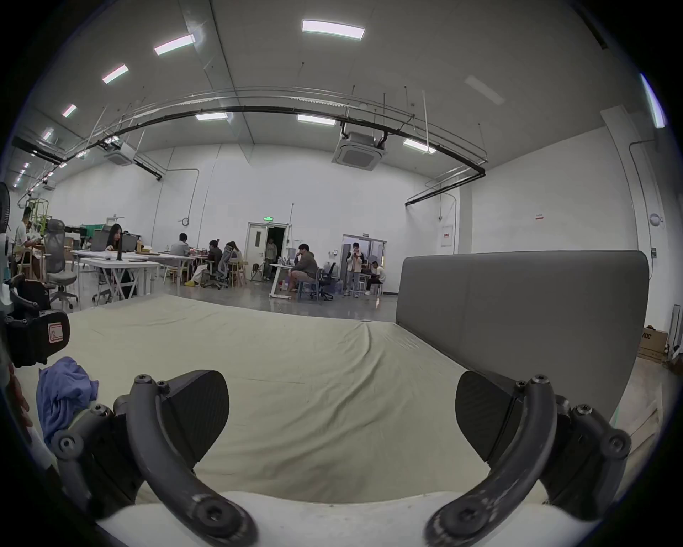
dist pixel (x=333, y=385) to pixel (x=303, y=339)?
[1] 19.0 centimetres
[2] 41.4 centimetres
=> 2
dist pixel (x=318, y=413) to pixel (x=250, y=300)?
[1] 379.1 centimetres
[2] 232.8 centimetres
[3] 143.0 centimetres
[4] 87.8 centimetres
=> 1
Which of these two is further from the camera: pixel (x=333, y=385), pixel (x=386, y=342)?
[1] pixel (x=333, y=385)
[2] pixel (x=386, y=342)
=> 2
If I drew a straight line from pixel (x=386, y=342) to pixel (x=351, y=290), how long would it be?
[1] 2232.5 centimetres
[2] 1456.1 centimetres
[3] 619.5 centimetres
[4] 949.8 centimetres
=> 3
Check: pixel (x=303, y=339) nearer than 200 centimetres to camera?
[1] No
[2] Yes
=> 2
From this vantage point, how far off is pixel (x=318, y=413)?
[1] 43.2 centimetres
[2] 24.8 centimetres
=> 1
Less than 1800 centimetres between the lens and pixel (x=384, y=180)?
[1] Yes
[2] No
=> 1
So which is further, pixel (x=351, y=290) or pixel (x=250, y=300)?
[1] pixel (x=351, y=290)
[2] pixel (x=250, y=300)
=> 1
